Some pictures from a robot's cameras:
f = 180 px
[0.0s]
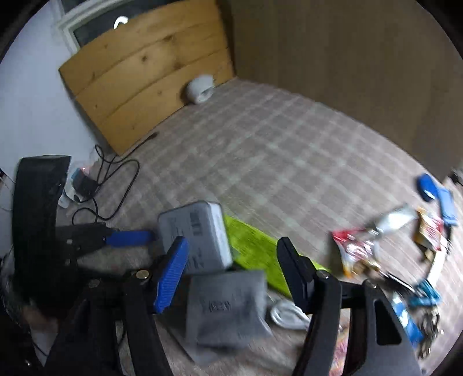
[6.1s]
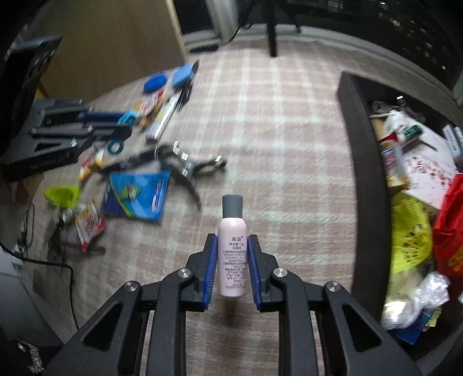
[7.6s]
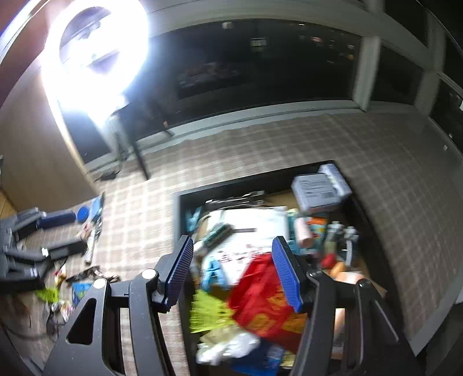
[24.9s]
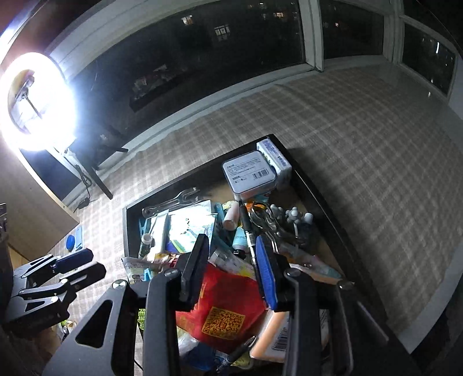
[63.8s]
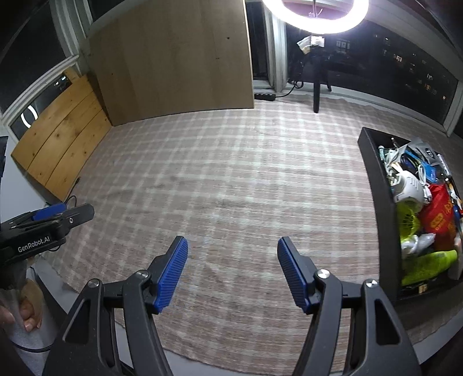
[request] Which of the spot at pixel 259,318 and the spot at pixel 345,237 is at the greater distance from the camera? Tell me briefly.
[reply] The spot at pixel 345,237, it's more distant.
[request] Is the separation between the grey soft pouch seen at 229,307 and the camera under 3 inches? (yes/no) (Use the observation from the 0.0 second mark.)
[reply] No
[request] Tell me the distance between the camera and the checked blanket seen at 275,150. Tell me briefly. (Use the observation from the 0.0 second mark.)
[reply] I'd estimate 9.9 inches.
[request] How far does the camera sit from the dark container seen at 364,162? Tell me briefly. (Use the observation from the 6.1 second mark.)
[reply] 5.8 inches from the camera.
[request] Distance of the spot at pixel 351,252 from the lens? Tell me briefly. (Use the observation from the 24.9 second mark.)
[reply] The spot at pixel 351,252 sits about 7.1 inches away.
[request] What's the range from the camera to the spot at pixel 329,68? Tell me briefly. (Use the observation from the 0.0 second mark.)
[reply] 8.9 inches.
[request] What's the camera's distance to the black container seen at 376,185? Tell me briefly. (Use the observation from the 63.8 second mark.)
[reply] 9.9 inches or so.
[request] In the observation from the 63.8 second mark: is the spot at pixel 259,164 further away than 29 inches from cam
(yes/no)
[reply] No
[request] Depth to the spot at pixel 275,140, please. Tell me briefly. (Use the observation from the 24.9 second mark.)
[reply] Somewhere near 11.7 inches.
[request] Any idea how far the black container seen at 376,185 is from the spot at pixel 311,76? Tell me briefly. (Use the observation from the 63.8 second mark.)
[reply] Just about 16.9 inches.
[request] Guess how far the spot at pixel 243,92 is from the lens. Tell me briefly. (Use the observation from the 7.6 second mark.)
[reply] It's about 18.2 inches away.
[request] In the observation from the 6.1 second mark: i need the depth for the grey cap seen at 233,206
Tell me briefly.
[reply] 4.9 inches or so.
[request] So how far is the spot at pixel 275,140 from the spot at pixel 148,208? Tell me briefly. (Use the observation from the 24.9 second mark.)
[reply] Approximately 10.6 inches.
